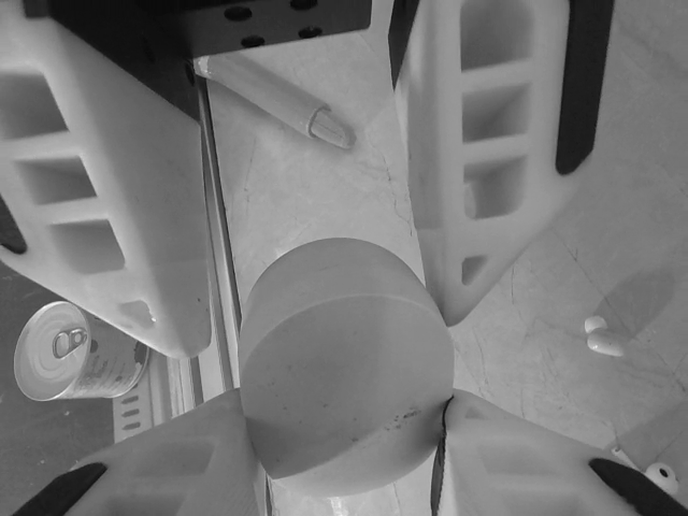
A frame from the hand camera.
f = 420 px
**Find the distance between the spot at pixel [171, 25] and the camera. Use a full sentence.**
Looking through the camera, the spot at pixel [171, 25] is about 0.088 m away.

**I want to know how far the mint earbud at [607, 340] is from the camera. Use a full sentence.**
The photo places the mint earbud at [607, 340] at a depth of 0.258 m.

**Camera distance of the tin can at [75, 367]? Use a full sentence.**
Looking through the camera, the tin can at [75, 367] is about 0.311 m away.

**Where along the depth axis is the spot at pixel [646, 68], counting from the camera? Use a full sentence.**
The camera depth at the spot at pixel [646, 68] is 0.305 m.

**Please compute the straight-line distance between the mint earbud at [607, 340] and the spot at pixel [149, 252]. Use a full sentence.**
The segment joining the mint earbud at [607, 340] and the spot at pixel [149, 252] has a length of 0.276 m.

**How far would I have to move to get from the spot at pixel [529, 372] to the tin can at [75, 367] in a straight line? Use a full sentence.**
The spot at pixel [529, 372] and the tin can at [75, 367] are 0.323 m apart.

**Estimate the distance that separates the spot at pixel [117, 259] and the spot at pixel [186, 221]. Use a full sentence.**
The distance of the spot at pixel [117, 259] from the spot at pixel [186, 221] is about 0.017 m.

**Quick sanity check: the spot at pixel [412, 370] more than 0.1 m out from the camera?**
nope

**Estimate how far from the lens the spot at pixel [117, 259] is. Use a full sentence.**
The photo places the spot at pixel [117, 259] at a depth of 0.076 m.

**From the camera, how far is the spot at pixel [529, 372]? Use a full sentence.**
Relative to the camera, the spot at pixel [529, 372] sits at a depth of 0.276 m.

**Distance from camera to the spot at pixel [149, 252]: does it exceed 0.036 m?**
yep

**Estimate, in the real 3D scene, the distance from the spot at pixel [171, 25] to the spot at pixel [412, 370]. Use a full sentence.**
The spot at pixel [171, 25] and the spot at pixel [412, 370] sit about 0.086 m from each other.

